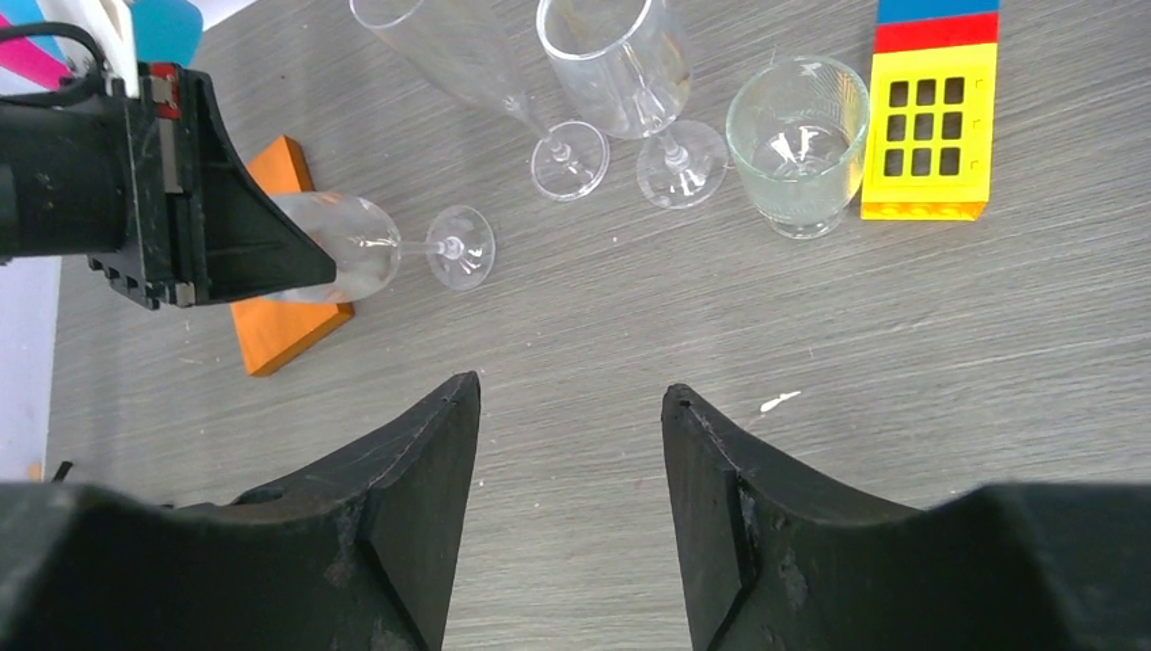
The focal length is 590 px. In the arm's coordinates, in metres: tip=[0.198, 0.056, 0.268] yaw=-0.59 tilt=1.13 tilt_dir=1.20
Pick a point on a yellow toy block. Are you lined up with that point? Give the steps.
Yellow toy block: pixel (933, 84)
Where the gripper would land if lowered vertically: (735, 428)
Offset right in the image ≈ 0.129 m
Offset up in the image ≈ 0.197 m
Image right, in the arm's axes = (cos(yaw), sin(yaw)) = (cos(-0.59), sin(-0.59)) = (0.831, -0.556)
Image up, in the arm's axes = (-sin(yaw), cos(yaw)) = (0.556, 0.831)
Move = offset right · image right + offset up · image up = 0.129 · (0.831, -0.556) + 0.197 · (0.556, 0.831) = (0.217, 0.092) m
New position = tip + move = (0.198, 0.056) + (0.217, 0.092) = (0.415, 0.148) m
Distance to move = √(0.217² + 0.092²) = 0.236 m
Lined up (within 0.02 m)? 0.236 ≥ 0.02, so no
